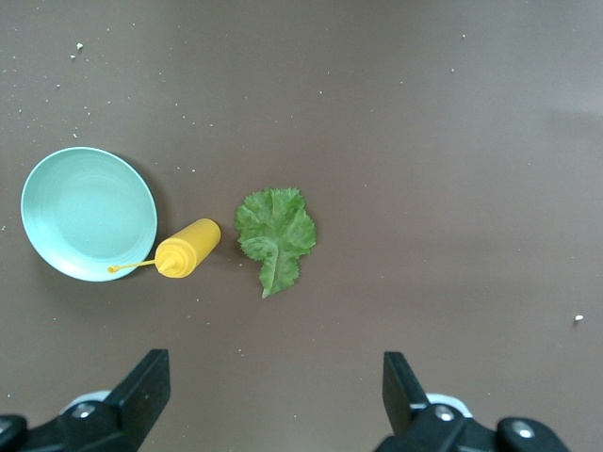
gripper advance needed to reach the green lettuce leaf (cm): 38.2
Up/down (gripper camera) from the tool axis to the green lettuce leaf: up
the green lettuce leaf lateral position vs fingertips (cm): left by 3.0
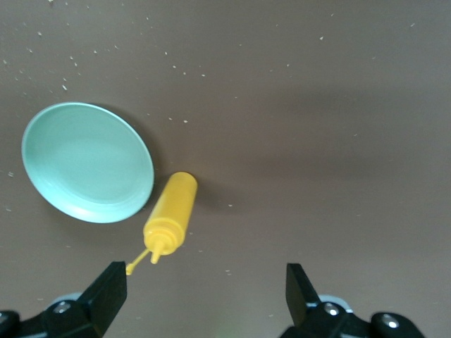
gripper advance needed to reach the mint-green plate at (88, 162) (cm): 27.6
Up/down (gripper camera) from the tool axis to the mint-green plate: up
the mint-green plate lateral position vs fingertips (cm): left by 20.8
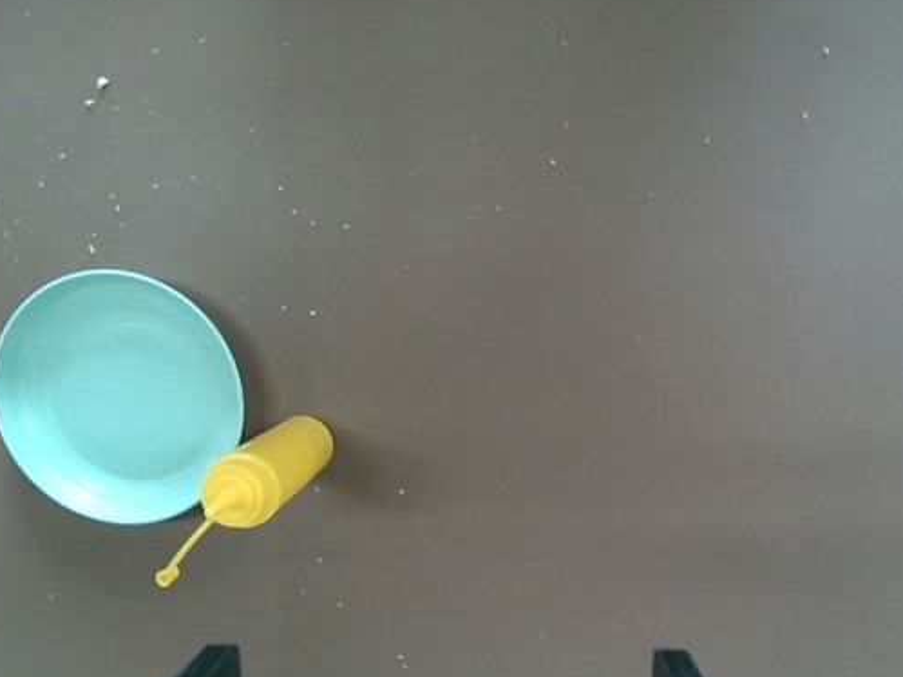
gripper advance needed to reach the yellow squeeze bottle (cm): 25.1
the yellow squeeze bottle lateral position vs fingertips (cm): left by 13.1
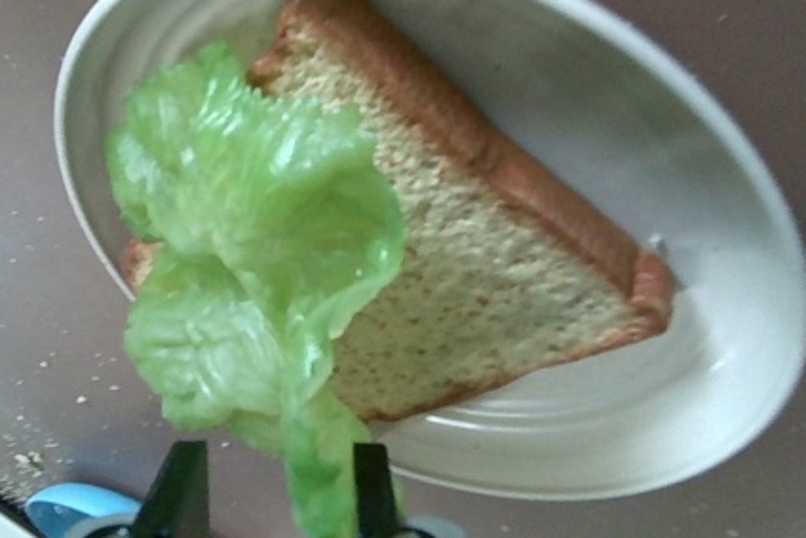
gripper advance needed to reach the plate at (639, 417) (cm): 4.1
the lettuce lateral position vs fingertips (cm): left by 0.3
